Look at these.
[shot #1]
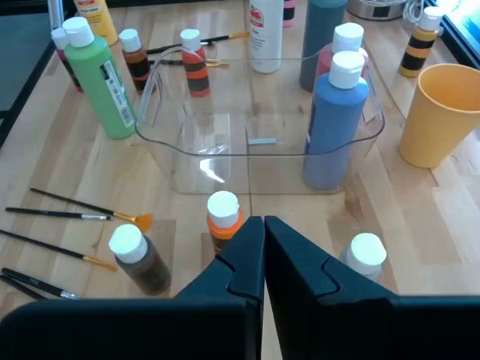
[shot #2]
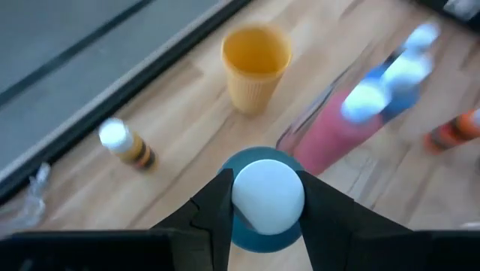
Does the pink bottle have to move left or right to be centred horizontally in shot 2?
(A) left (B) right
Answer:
A
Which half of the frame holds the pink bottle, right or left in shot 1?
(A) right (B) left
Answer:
A
